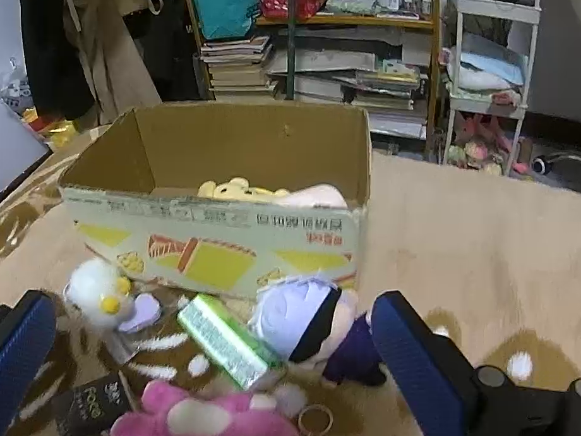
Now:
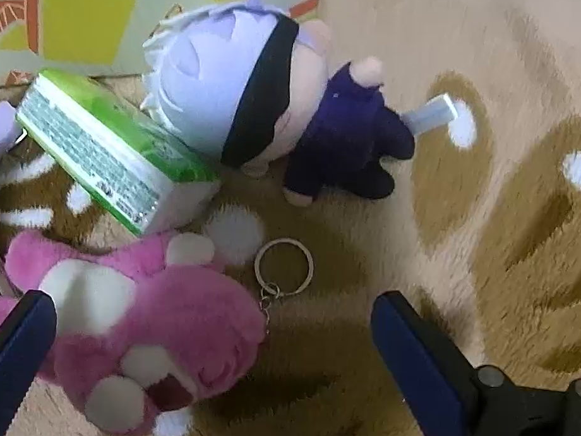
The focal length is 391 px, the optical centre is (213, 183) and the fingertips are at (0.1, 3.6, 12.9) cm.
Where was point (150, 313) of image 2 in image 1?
[241, 428]
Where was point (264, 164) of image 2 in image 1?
[312, 363]
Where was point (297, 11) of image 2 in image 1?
[343, 279]
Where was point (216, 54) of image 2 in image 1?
[296, 304]
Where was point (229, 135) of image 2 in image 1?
[296, 347]
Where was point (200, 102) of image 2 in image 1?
[283, 328]
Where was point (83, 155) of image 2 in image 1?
[219, 346]
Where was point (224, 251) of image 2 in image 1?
[282, 407]
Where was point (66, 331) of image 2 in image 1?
[187, 434]
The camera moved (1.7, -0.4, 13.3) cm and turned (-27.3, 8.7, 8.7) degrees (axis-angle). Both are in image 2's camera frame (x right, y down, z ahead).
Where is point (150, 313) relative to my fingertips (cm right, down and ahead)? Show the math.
Match in image 1: (241, 428)
Lens distortion: too large to triangulate
Depth ≈ 11.8 cm
Right of the camera ≈ -2.0 cm
Down from the camera ≈ 4.1 cm
From the fingertips = (right, down, depth) - fingertips = (-2.0, 4.1, 11.8) - (0.1, 3.6, 12.9) = (-2.1, 0.5, -1.1) cm
Between the fingers? maybe
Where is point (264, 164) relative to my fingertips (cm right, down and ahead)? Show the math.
Match in image 1: (312, 363)
Lens distortion: too large to triangulate
Depth ≈ 16.8 cm
Right of the camera = (x - centre x) · depth / focal length = (264 - 213) · 16.8 / 391 = 2.2 cm
Down from the camera = (y - centre y) · depth / focal length = (164 - 183) · 16.8 / 391 = -0.8 cm
From the fingertips = (right, down, depth) - fingertips = (2.2, -0.8, 16.8) - (0.1, 3.6, 12.9) = (2.1, -4.4, 3.9) cm
Between the fingers? no
